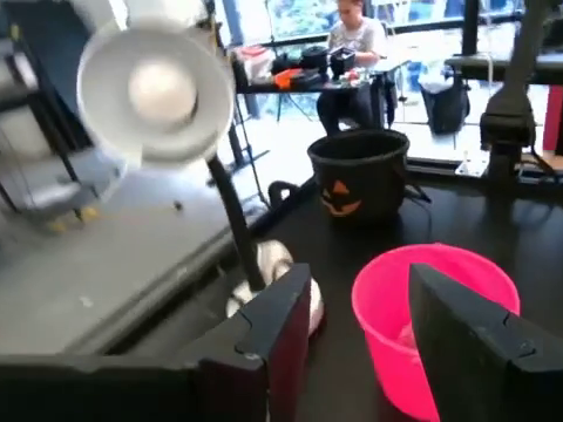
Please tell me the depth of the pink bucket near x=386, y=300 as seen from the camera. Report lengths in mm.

roughly 408 millimetres

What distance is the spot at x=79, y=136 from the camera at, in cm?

roughly 372 centimetres

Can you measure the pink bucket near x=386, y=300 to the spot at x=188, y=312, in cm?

roughly 30 centimetres

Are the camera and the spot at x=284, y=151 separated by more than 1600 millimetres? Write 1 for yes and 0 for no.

1

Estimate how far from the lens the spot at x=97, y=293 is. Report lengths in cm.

roughly 212 centimetres

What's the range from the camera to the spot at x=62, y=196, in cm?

roughly 311 centimetres

